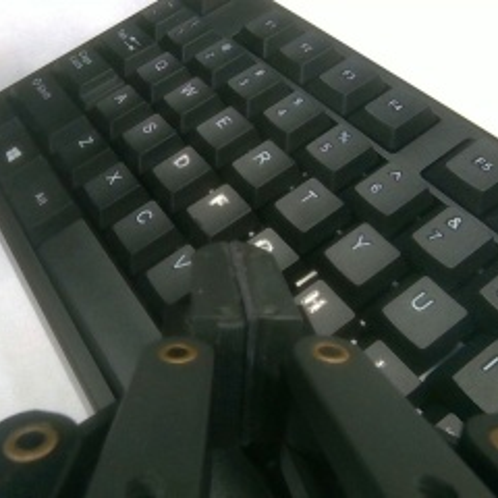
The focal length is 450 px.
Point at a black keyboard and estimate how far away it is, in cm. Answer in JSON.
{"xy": [212, 129], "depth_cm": 13.7}
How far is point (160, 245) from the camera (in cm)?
12.1
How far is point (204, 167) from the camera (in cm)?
13.0
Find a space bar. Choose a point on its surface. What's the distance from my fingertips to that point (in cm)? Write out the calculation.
Where the fingertips would meet: pixel (223, 275), depth: about 11.2 cm
Space bar: pixel (117, 326), depth: about 11.2 cm
Ahead = object depth - fingertip depth = 11.2 - 11.2 = 0.0 cm
Right of the fingertips: about -2.6 cm
Down from the fingertips: about 1.3 cm
Straight-line distance = sqrt(ahead^2 + right^2 + down^2) = sqrt(0.0^2 + (-2.6)^2 + 1.3^2) = 2.9 cm
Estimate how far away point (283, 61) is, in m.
0.148
